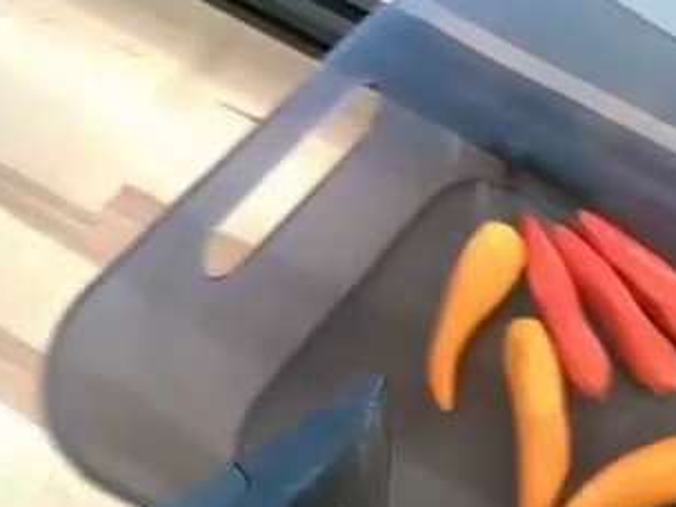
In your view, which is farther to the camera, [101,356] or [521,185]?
[521,185]

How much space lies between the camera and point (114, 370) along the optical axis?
15.0 cm

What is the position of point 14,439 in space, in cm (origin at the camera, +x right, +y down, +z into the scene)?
(-8.4, 5.0, 21.2)

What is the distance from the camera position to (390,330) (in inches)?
8.35

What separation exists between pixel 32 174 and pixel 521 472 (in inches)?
6.88

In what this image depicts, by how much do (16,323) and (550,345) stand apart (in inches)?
5.96

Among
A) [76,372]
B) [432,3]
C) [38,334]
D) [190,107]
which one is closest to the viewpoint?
[76,372]

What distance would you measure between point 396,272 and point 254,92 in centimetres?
8.2

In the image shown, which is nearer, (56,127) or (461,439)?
(461,439)

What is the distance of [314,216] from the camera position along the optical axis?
23.1 cm

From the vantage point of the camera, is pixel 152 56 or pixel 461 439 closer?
pixel 461 439

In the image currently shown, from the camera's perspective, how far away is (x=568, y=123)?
0.21 metres

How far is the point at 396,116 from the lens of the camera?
24.4 centimetres

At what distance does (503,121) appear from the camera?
0.735 ft

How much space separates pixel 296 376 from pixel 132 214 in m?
0.07

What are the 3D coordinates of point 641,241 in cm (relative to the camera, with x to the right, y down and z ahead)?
(9.2, -0.4, 20.6)

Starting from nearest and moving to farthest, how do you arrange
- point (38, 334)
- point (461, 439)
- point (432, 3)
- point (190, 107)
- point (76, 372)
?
point (76, 372)
point (432, 3)
point (461, 439)
point (38, 334)
point (190, 107)

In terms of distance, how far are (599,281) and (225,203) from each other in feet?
0.35

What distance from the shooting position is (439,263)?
21.9cm

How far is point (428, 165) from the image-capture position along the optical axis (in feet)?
0.77

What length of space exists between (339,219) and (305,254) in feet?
0.05

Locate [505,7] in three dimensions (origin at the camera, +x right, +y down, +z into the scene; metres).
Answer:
(0.039, -0.057, 0.165)

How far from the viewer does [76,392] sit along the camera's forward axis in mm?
139
